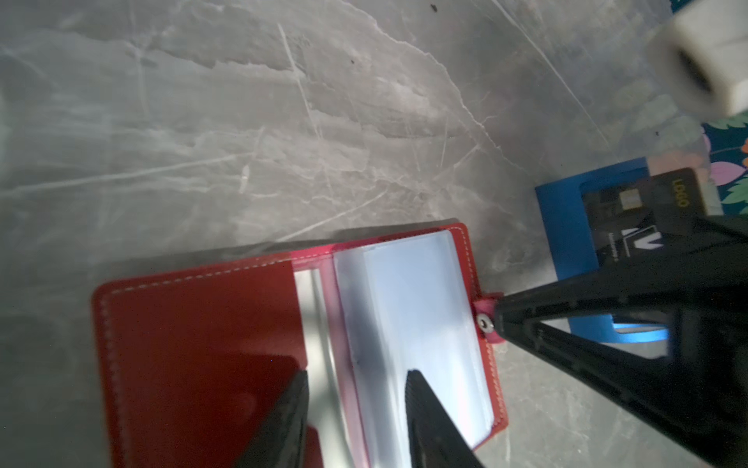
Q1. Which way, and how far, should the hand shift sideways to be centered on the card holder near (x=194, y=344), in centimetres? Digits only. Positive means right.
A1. -5.2

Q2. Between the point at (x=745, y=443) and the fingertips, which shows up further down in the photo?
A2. the point at (x=745, y=443)

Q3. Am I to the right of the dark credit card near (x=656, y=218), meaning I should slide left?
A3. no

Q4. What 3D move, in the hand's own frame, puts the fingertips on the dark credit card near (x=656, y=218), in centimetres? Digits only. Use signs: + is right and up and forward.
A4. 18.2, 2.5, 8.3

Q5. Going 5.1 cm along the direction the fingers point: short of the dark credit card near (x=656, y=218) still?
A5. yes

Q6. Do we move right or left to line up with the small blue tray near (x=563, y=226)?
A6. right

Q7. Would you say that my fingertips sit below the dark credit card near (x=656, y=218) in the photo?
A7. yes

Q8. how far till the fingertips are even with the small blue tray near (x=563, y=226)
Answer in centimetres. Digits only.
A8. 10.0

